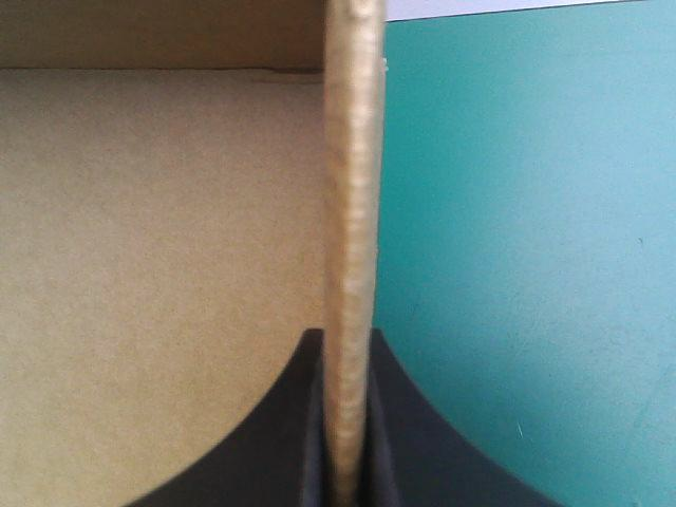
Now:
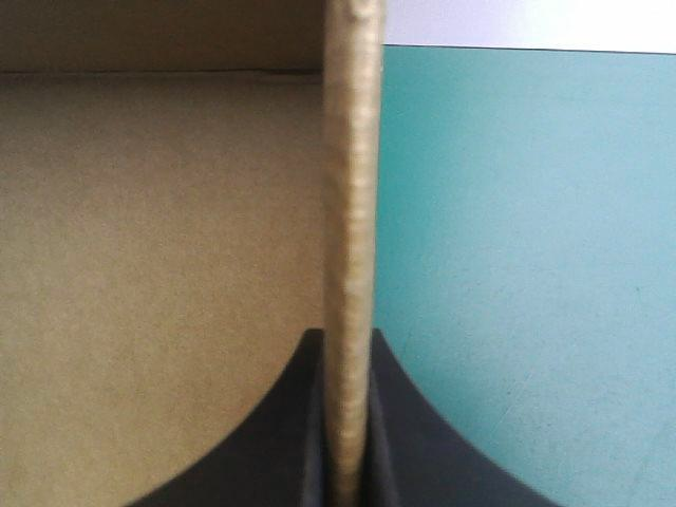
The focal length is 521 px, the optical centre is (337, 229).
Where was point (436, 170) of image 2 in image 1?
[442, 140]
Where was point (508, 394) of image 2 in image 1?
[511, 348]
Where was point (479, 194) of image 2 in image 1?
[483, 160]
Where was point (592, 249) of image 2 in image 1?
[593, 204]
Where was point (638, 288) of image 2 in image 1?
[640, 239]
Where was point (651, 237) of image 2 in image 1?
[654, 187]
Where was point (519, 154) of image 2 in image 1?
[522, 117]
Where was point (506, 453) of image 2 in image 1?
[509, 403]
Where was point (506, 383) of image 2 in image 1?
[509, 338]
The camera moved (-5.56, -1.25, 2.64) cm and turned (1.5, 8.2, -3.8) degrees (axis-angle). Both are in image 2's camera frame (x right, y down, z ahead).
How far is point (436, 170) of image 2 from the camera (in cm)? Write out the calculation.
Match in image 1: (442, 140)
Lens distortion: small
Without the rotation = (442, 140) rotated by (-1.5, -8.2, 3.8) degrees = (371, 160)
Shift in x = 371 - 436 = -65 px
Pixels from centre = 371 - 337 = 34 px
Depth = (focal length × move right - pixels from centre × move ahead) / shift = (521 × (-5.56) - 34 × 2.64) / (-65) = (-2896.76 - 89.76) / (-65) = -2986.52 / (-65) = 45.9 cm
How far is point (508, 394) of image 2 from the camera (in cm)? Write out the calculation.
Match in image 1: (511, 348)
Lens distortion: small
Without the rotation = (511, 348) rotated by (-1.5, -8.2, 3.8) degrees = (424, 367)
Shift in x = 424 - 508 = -84 px
Pixels from centre = 424 - 337 = 87 px
Depth = (focal length × move right - pixels from centre × move ahead) / shift = (521 × (-5.56) - 87 × 2.64) / (-84) = (-2896.76 - 229.68) / (-84) = -3126.44 / (-84) = 37.2 cm
